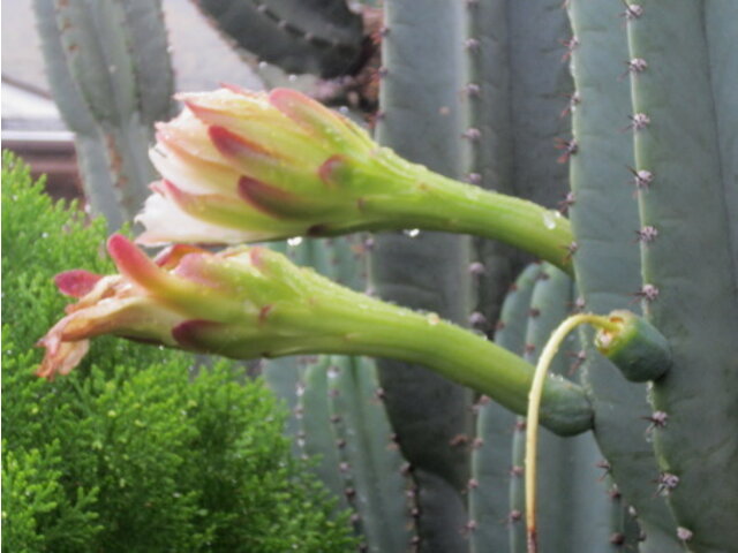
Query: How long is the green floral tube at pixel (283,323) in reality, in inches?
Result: around 6.1 inches
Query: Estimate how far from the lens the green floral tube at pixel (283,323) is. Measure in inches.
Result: Close to 21.9 inches.
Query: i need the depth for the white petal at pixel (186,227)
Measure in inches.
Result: About 22.1 inches.
